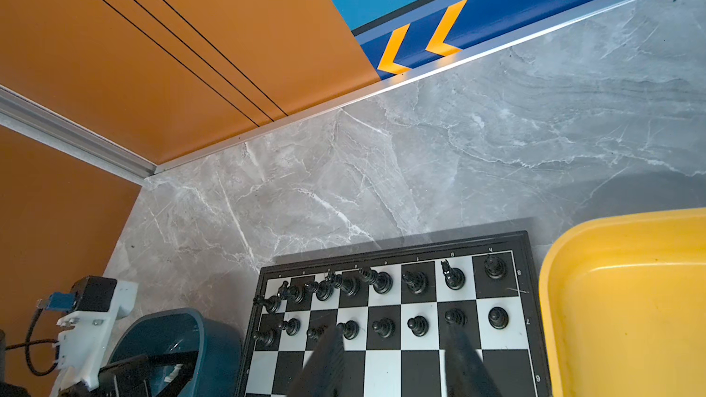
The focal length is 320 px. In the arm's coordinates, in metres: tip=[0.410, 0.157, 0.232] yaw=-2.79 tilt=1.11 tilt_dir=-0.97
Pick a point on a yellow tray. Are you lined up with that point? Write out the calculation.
Yellow tray: pixel (684, 220)
Spot straight below the gripper: (504, 367)
Error right in the image: about 0.132 m
Error up in the image: about 0.071 m
Image right, in the arm's axes = (cos(yaw), sin(yaw)) = (cos(-2.79), sin(-2.79)) = (-0.939, -0.344)
Image up, in the arm's axes = (-sin(yaw), cos(yaw)) = (0.344, -0.939)
Move = error right * image right + error up * image up = 0.132 * (-0.939, -0.344) + 0.071 * (0.344, -0.939) = (-0.100, -0.112) m
Goal = tip + move = (0.410, 0.157) + (-0.100, -0.112) = (0.310, 0.045) m
Distance to move = sqrt((-0.100)^2 + (-0.112)^2) = 0.150 m
Lined up (within 0.02 m)? 0.150 >= 0.02, so no
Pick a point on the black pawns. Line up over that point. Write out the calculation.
Black pawns: pixel (418, 325)
Spot straight below the gripper: (504, 367)
Error right in the image: about -0.063 m
Error up in the image: about 0.029 m
Image right, in the arm's axes = (cos(yaw), sin(yaw)) = (cos(-2.79), sin(-2.79)) = (-0.939, -0.344)
Image up, in the arm's axes = (-sin(yaw), cos(yaw)) = (0.344, -0.939)
Move = error right * image right + error up * image up = -0.063 * (-0.939, -0.344) + 0.029 * (0.344, -0.939) = (0.069, -0.006) m
Goal = tip + move = (0.410, 0.157) + (0.069, -0.006) = (0.479, 0.151) m
Distance to move = sqrt(0.069^2 + (-0.006)^2) = 0.069 m
Already lined up (within 0.02 m)? 0.069 >= 0.02, so no
